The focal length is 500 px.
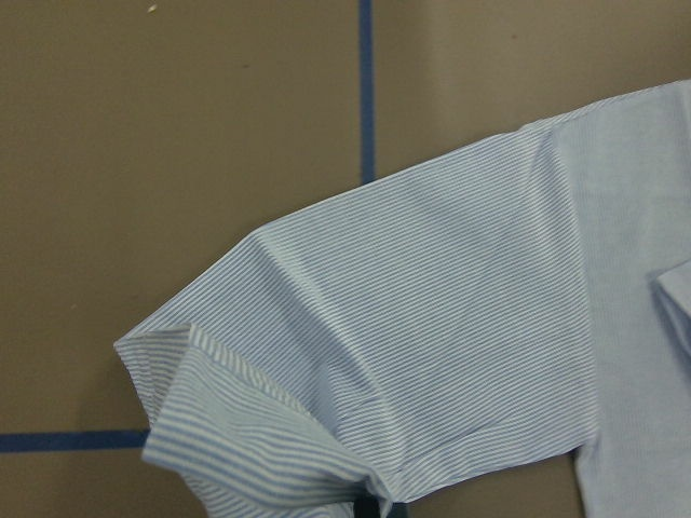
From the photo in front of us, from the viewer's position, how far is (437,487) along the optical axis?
0.987 feet

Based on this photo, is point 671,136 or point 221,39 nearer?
point 221,39

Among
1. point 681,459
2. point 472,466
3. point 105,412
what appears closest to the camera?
point 105,412

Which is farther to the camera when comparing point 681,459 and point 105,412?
point 681,459

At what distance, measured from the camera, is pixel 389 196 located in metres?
0.33

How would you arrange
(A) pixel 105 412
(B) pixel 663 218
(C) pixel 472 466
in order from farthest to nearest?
(B) pixel 663 218, (C) pixel 472 466, (A) pixel 105 412

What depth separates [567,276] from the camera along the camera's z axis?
0.35 metres

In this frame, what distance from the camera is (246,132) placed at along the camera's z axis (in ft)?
1.10

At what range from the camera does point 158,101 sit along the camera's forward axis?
0.33 metres

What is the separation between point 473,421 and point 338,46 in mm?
274

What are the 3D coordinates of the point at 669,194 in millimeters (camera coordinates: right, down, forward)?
(247, -51, 382)

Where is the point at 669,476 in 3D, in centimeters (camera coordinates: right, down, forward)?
(20.9, 13.9, 32.2)

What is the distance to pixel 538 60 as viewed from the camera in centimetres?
39.3

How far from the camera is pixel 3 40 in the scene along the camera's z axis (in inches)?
12.73

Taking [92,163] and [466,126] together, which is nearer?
[92,163]

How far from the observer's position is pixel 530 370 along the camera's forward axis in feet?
1.05

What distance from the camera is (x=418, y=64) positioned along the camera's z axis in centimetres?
37.3

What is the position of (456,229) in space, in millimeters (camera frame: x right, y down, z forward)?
(73, -22, 335)

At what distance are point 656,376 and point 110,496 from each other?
0.35m

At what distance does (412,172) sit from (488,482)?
20.4 centimetres

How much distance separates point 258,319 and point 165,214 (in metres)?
0.09

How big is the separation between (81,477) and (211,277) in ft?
0.42

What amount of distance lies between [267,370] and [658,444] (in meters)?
0.26
